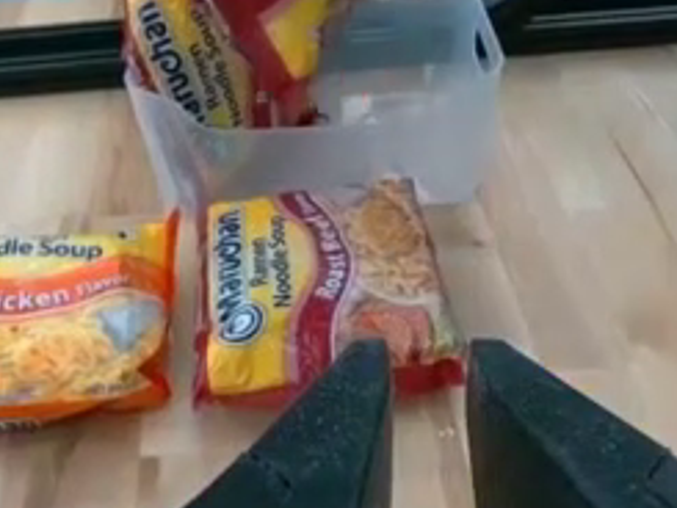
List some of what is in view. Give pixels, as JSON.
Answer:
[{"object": "clear bin", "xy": [407, 89]}]

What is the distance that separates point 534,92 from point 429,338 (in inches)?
10.63

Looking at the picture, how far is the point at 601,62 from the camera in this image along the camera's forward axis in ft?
2.012

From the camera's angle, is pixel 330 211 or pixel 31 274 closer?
pixel 31 274

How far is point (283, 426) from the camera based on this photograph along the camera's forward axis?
0.264 feet

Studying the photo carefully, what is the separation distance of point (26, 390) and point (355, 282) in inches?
5.63

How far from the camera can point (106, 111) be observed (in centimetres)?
58.7

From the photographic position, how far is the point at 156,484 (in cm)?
35.4

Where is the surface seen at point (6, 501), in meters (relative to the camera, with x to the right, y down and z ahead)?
(-0.129, 0.096, 0.351)

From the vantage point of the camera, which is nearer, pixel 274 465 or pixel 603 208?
pixel 274 465

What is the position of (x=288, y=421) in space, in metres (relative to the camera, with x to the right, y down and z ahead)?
(-0.004, 0.015, 0.081)

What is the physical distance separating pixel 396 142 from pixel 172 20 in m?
0.130

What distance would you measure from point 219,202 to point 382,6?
0.177m

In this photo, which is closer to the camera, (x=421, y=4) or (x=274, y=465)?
(x=274, y=465)

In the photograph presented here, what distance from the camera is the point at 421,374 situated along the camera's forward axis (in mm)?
374

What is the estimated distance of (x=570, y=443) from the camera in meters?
0.076

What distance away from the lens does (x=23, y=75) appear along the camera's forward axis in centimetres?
60.3

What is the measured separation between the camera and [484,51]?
1.618 ft
